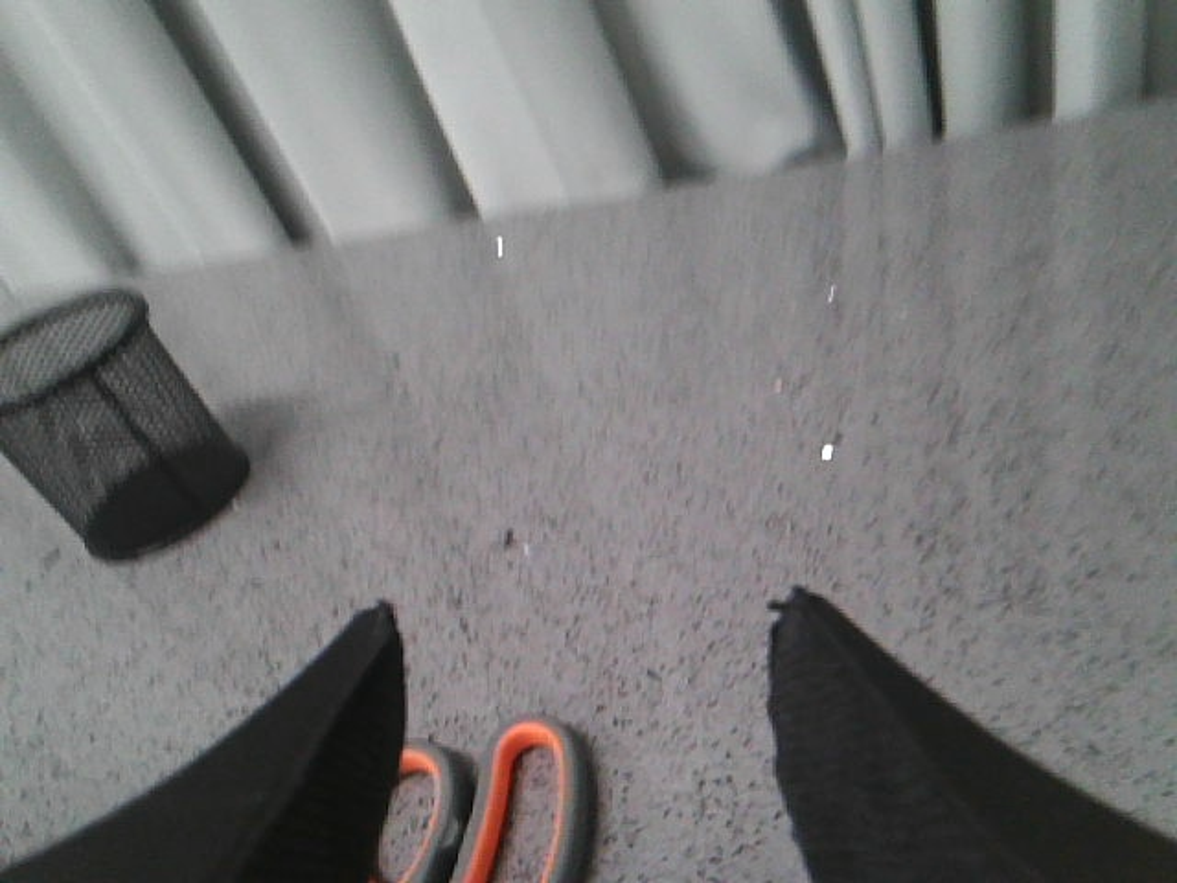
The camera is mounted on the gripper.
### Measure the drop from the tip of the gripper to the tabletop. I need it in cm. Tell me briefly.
The fingertips are 14.4 centimeters off the tabletop.

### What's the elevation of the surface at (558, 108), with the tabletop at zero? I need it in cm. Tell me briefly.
The surface at (558, 108) is 5.6 centimeters above the tabletop.

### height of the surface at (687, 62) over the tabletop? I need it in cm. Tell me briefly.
Measured up from the tabletop, the surface at (687, 62) is at 5.2 centimeters.

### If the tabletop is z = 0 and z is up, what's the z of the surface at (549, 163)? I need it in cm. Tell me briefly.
The surface at (549, 163) is 2.4 centimeters above the tabletop.

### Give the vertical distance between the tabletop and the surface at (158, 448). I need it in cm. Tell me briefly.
Relative to the tabletop, the height of the surface at (158, 448) is 3.9 centimeters.

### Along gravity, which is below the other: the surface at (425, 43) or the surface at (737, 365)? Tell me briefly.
Of the surface at (425, 43) and the surface at (737, 365), the surface at (737, 365) is lower.

